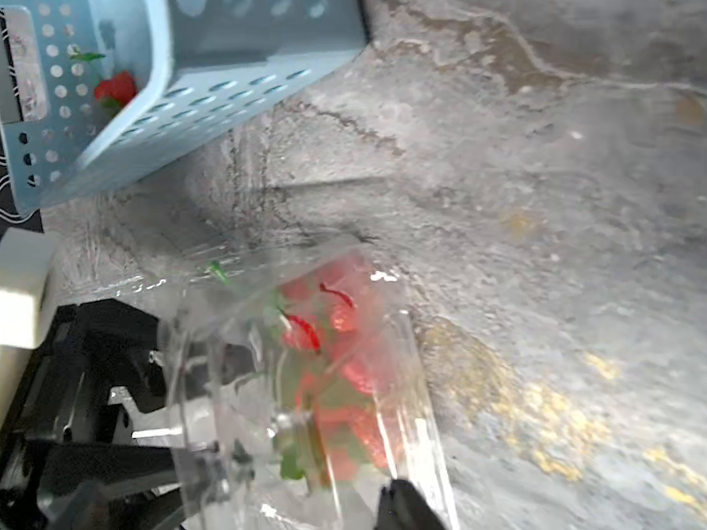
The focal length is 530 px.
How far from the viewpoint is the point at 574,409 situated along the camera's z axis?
0.543 ft

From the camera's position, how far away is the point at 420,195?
0.609 ft

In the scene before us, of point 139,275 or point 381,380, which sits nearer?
point 381,380

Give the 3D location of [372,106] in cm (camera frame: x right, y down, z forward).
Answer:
(0.5, -5.3, 19.1)

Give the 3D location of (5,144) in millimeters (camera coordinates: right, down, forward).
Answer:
(-246, -79, 334)

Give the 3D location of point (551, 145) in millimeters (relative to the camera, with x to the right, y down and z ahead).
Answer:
(50, -30, 151)

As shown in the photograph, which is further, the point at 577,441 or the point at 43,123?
the point at 43,123

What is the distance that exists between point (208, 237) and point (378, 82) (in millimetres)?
158

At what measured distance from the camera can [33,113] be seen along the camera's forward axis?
357mm

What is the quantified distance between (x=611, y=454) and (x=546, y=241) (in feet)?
0.179

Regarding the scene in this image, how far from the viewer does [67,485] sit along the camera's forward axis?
0.203 meters

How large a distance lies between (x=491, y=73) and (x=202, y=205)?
0.193 metres

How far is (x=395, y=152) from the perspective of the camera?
0.189 m

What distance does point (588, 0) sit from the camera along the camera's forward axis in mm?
136

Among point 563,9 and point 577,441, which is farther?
point 577,441

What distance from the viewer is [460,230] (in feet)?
0.582

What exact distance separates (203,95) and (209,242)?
0.149 metres

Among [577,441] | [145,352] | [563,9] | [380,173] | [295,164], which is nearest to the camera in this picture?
[563,9]

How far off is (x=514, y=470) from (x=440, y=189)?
0.084m

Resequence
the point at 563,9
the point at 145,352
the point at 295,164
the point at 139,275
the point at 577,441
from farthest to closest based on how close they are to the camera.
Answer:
the point at 139,275 → the point at 145,352 → the point at 295,164 → the point at 577,441 → the point at 563,9

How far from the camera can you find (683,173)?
0.435 ft

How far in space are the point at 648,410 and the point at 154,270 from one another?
31.8 cm

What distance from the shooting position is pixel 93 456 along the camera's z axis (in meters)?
0.212
